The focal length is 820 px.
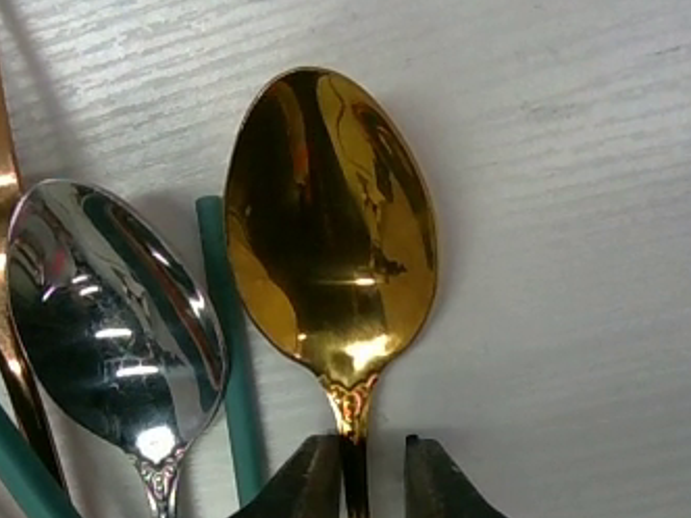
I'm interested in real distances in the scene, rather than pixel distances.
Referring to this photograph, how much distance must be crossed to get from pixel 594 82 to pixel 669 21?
0.58 inches

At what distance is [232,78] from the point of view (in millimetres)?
142

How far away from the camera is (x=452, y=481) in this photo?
113mm

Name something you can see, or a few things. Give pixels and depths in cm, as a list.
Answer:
- gold spoon [331,242]: 12.8 cm

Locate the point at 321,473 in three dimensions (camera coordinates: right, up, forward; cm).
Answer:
(-0.4, -3.2, 12.2)

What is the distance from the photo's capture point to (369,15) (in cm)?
13.8

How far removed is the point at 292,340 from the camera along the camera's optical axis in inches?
5.25

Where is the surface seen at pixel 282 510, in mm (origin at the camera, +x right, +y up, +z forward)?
(-8, -32, 102)

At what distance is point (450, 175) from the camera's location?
0.460 ft

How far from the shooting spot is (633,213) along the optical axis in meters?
0.14

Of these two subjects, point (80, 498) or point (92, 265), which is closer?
point (92, 265)

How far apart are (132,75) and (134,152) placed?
13mm

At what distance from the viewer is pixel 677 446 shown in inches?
5.59

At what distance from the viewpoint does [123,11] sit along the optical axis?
142 mm

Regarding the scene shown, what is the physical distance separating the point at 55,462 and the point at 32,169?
5.2cm

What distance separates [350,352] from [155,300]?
0.105 ft
